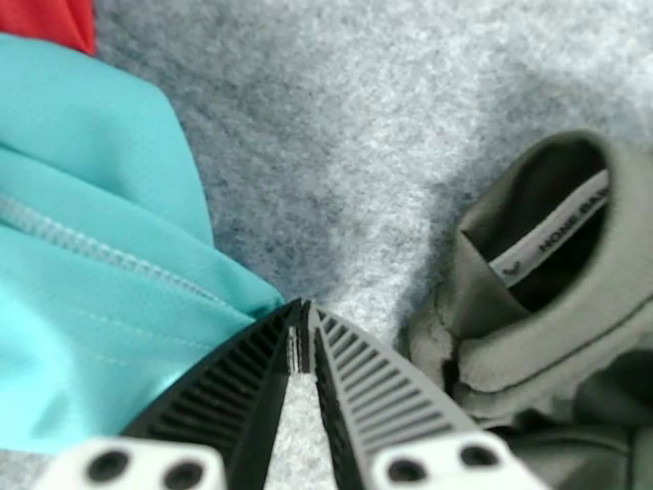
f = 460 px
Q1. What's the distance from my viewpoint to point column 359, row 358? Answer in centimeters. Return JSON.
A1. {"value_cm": 10.1}

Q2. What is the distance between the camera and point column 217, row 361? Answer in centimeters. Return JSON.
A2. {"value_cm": 9.6}

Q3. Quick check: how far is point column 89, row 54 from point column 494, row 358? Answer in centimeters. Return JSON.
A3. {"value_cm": 11.6}

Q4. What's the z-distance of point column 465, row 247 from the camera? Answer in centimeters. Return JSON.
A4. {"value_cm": 11.0}

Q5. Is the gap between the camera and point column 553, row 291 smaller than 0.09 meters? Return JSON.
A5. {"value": false}

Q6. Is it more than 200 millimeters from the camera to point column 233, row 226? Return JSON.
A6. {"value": false}

